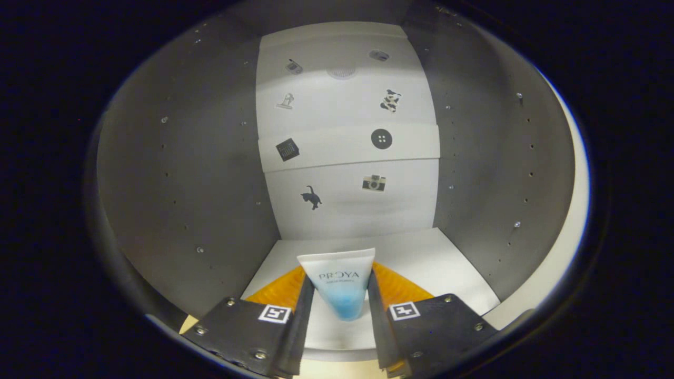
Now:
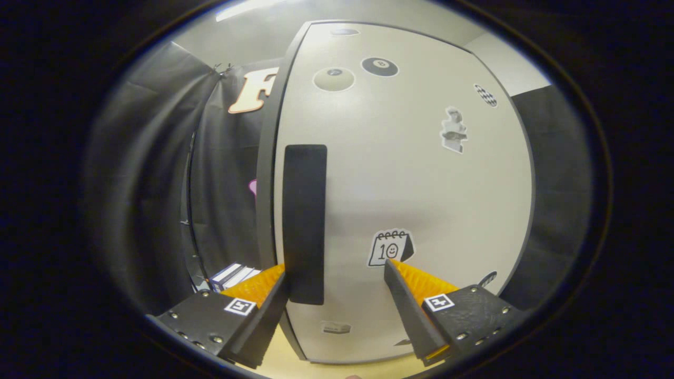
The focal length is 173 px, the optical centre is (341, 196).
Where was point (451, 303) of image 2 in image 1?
on the gripper
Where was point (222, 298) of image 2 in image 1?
on the gripper
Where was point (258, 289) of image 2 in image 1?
on the gripper
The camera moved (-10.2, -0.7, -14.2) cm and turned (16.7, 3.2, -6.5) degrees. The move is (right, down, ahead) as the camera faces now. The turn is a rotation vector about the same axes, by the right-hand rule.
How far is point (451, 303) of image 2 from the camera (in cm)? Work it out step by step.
Match in image 1: it moves with the camera, so can't triangulate
Depth by eye: about 6.0 cm
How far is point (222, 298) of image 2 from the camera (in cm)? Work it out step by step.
Match in image 1: it moves with the camera, so can't triangulate
Depth by eye: about 6.4 cm
